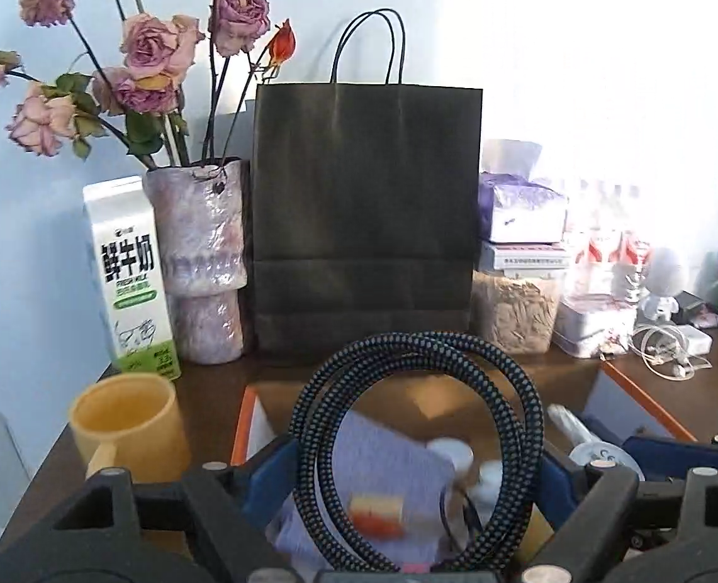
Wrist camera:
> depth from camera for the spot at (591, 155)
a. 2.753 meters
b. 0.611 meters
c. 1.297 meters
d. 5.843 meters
b.
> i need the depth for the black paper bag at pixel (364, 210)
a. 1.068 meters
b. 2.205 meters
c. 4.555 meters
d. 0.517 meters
d.
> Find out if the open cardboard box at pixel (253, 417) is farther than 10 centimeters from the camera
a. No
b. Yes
b.
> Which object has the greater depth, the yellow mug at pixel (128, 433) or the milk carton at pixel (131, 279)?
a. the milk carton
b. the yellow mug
a.
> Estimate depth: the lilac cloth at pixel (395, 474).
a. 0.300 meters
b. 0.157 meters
a.
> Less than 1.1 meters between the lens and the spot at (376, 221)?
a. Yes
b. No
a.
